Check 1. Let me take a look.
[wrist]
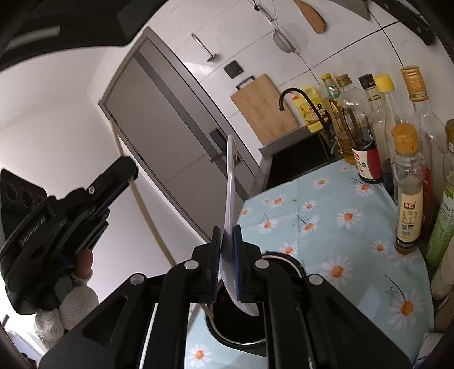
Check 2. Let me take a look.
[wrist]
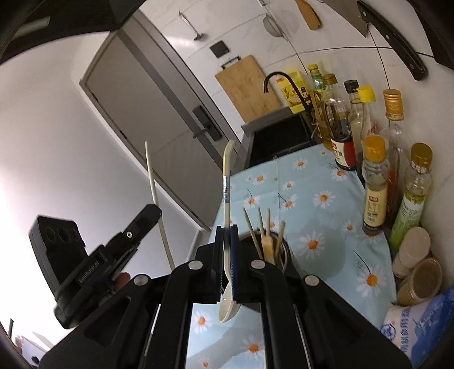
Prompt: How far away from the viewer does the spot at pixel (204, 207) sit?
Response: From the lens, the spot at pixel (204, 207) is about 177.1 cm away.

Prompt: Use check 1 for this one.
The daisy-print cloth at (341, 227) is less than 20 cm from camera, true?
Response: No

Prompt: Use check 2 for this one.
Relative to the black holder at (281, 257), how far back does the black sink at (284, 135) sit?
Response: The black sink at (284, 135) is farther from the camera than the black holder at (281, 257) by 76.7 cm.

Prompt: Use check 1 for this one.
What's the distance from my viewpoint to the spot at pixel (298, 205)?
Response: The distance from the camera to the spot at pixel (298, 205) is 46.5 cm.

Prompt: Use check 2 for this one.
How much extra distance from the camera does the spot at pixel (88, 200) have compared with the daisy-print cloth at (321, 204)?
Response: The extra depth of the spot at pixel (88, 200) over the daisy-print cloth at (321, 204) is 66.6 cm.

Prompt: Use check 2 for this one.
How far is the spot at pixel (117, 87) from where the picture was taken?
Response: The spot at pixel (117, 87) has a depth from the camera of 102.3 cm.

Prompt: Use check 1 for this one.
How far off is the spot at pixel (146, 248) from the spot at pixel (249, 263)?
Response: The segment joining the spot at pixel (249, 263) and the spot at pixel (146, 248) has a length of 149.9 cm.

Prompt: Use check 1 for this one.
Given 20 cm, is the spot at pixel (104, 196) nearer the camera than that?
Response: Yes

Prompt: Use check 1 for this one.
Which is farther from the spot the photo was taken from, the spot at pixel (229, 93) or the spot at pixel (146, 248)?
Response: Comparing how far the spot at pixel (229, 93) and the spot at pixel (146, 248) are from the camera, the farther is the spot at pixel (146, 248).

